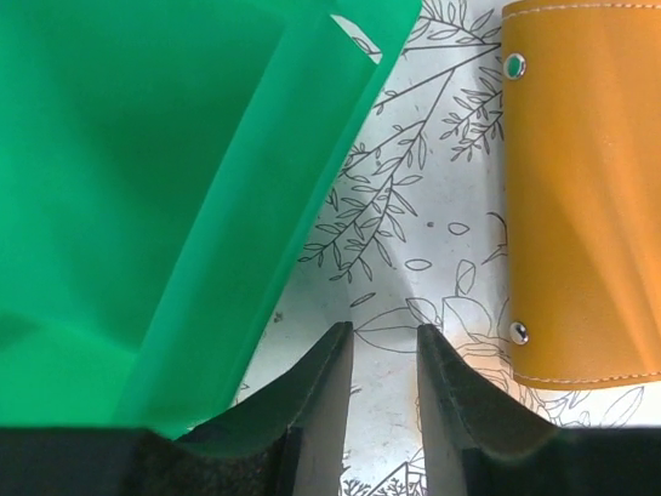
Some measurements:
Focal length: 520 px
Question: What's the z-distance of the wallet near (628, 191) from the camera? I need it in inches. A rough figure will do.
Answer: 5 in or so.

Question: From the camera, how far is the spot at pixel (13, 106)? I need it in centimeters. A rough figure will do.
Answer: Close to 14 cm.

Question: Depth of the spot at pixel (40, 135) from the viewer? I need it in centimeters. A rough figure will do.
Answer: Roughly 14 cm.

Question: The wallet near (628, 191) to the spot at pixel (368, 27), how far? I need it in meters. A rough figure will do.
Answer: ~0.08 m

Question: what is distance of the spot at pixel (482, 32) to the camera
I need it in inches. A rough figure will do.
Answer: Its depth is about 6 in.

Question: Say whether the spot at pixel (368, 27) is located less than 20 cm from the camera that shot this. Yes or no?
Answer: Yes

